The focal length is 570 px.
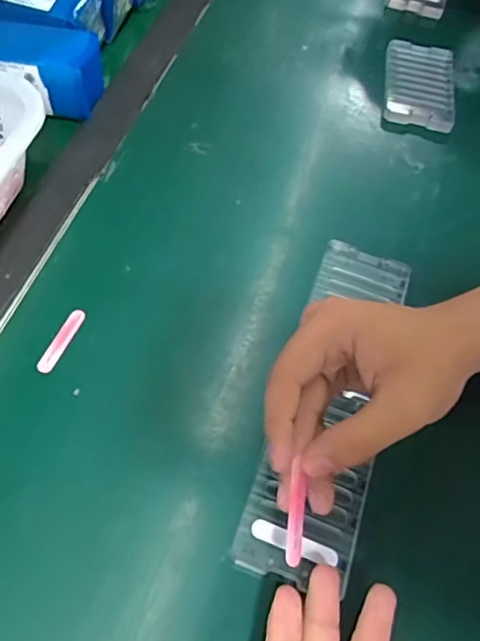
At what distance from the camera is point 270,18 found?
0.639 metres

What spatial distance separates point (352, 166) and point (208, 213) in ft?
0.479

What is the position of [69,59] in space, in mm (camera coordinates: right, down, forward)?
(-147, -224, 472)

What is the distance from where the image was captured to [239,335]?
1.374 ft

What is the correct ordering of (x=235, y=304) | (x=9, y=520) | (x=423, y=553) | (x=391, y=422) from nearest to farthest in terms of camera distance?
(x=391, y=422) < (x=9, y=520) < (x=423, y=553) < (x=235, y=304)

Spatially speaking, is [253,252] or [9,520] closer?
[9,520]

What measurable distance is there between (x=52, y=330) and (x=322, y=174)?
0.271 meters

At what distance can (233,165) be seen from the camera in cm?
50.6

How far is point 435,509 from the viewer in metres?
0.393

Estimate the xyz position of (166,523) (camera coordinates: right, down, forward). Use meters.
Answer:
(-0.044, 0.120, 0.351)

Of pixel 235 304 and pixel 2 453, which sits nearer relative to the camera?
pixel 2 453

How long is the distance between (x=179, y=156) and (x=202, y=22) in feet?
0.710

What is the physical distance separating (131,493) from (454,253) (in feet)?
1.074

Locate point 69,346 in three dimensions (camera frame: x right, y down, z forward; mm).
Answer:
(-119, 17, 400)

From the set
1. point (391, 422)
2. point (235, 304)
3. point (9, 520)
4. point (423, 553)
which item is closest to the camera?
point (391, 422)

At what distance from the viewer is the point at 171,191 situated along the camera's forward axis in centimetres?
48.4

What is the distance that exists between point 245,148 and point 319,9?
10.69 inches

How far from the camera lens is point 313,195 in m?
0.496

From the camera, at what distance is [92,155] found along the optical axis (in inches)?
19.43

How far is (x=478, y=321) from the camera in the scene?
31.6 centimetres

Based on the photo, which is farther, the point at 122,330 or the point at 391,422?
the point at 122,330

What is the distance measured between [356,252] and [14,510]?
302 millimetres

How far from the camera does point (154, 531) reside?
349 millimetres
